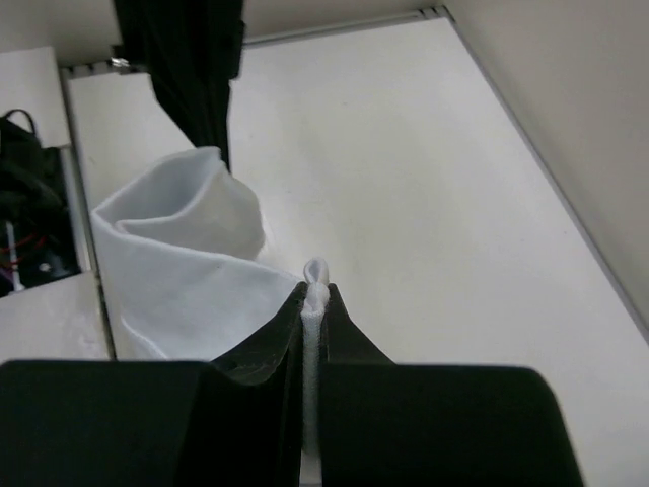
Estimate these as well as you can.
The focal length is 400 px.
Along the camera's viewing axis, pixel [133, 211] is 21.5 centimetres out.
